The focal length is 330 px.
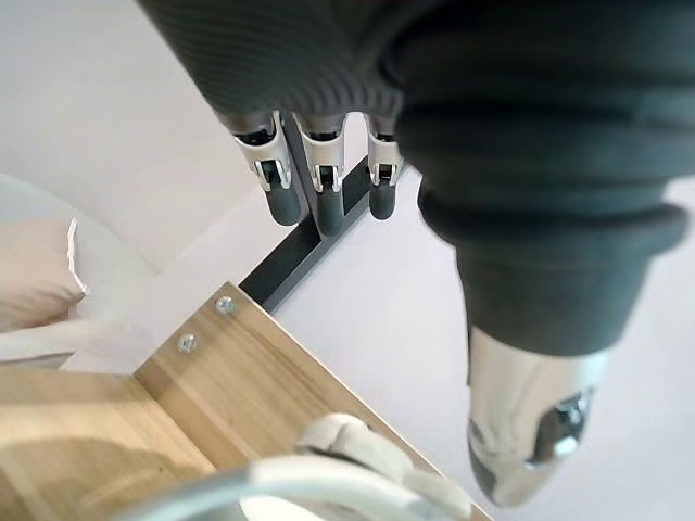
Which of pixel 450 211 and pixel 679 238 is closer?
pixel 450 211

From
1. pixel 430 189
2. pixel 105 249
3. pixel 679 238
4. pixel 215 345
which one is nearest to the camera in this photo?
pixel 430 189

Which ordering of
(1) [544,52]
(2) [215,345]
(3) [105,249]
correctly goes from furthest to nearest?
(3) [105,249]
(2) [215,345]
(1) [544,52]

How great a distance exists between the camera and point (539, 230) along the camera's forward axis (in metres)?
0.052

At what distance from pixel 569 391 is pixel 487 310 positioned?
0.033 meters

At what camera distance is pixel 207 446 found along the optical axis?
152 millimetres

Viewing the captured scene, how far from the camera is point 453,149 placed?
52 mm

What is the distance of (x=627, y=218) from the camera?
2.10 inches

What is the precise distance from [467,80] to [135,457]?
165mm

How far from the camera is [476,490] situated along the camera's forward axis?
18.5cm

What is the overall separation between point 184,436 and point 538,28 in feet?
0.614

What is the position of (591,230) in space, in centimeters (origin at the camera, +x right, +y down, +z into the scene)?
(3.7, -0.6, 5.1)

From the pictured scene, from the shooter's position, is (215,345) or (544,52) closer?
(544,52)

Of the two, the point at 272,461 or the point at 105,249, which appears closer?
the point at 272,461

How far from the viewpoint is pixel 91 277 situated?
82.2 centimetres

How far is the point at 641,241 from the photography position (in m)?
0.060

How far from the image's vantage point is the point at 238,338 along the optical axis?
0.166m

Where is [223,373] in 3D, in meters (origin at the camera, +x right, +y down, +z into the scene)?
(-0.066, 0.050, 0.161)

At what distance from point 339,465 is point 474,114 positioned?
4.22 inches

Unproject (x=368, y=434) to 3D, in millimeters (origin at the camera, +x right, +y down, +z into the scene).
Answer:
(4, 63, 126)

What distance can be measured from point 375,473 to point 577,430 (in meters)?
0.064

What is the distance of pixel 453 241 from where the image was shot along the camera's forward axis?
2.45 inches

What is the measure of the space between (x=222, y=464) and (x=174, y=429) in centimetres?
2.8
